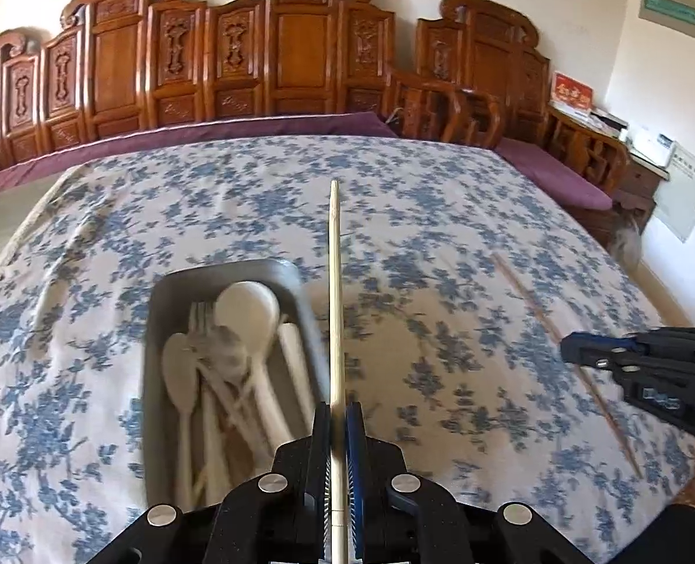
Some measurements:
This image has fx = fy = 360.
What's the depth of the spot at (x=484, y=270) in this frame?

The spot at (x=484, y=270) is at a depth of 16.3 inches.

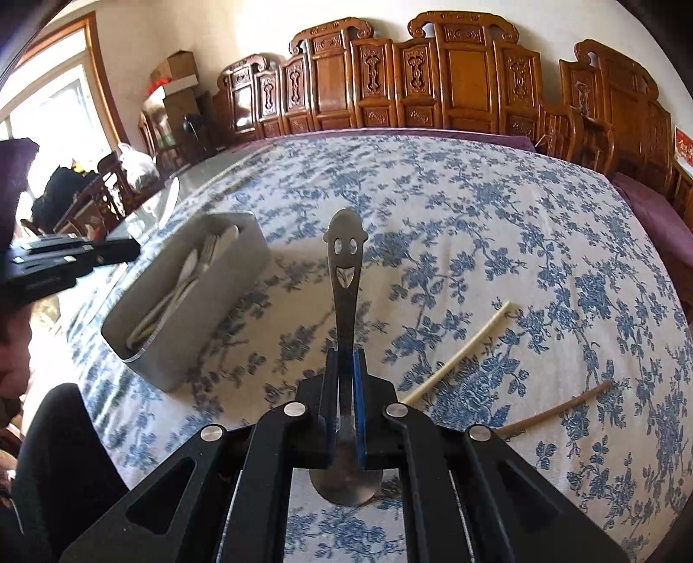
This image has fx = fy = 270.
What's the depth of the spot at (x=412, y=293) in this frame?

The spot at (x=412, y=293) is at a depth of 9.0 inches.

